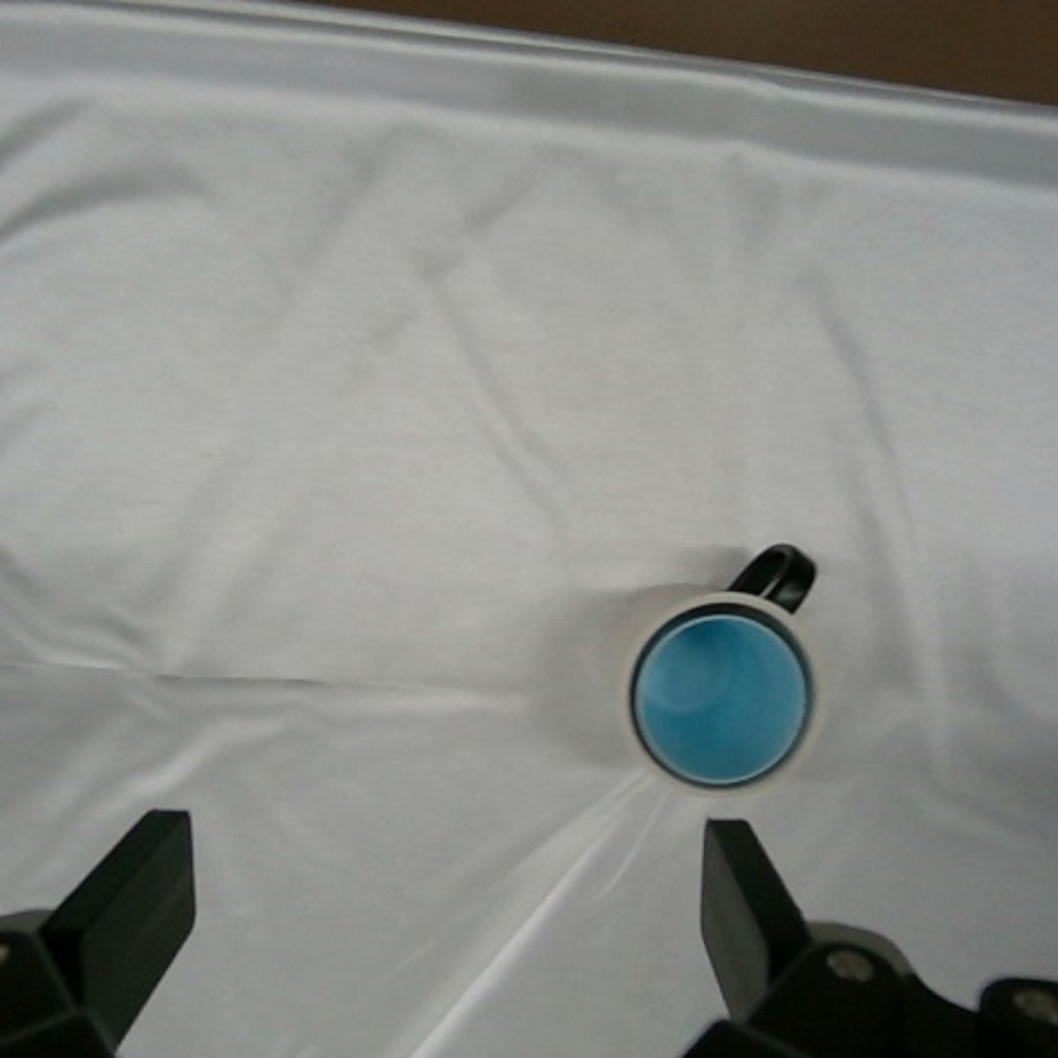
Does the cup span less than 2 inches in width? No
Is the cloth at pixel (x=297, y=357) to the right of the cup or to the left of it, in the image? Left
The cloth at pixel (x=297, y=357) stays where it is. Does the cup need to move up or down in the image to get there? Up
